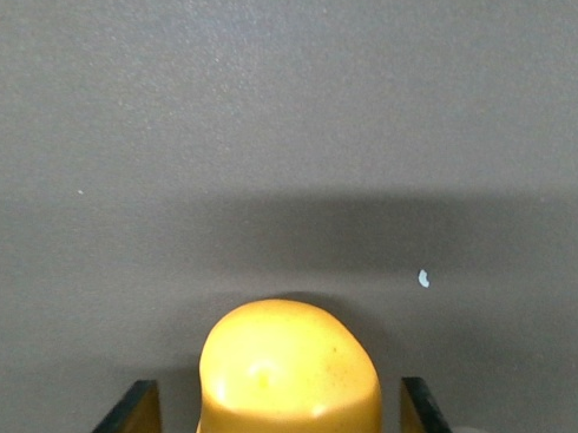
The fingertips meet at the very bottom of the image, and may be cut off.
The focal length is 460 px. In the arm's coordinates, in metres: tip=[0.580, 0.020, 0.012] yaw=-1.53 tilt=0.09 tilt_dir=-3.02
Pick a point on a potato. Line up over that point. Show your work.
Potato: at (289, 418)
Spot straight below the gripper: (281, 412)
Offset right in the image: about 0.005 m
Offset up in the image: about 0.018 m
Image right, in the arm's axes = (cos(yaw), sin(yaw)) = (cos(-1.53), sin(-1.53)) = (0.041, -0.999)
Image up, in the arm's axes = (-sin(yaw), cos(yaw)) = (0.999, 0.041)
Move = offset right * image right + offset up * image up = 0.005 * (0.041, -0.999) + 0.018 * (0.999, 0.041) = (0.018, -0.004) m
Goal = tip + move = (0.580, 0.020) + (0.018, -0.004) = (0.598, 0.016) m
Length of the move = sqrt(0.018^2 + (-0.004)^2) = 0.018 m
Lined up already (within 0.02 m)? 0.018 < 0.02, so yes
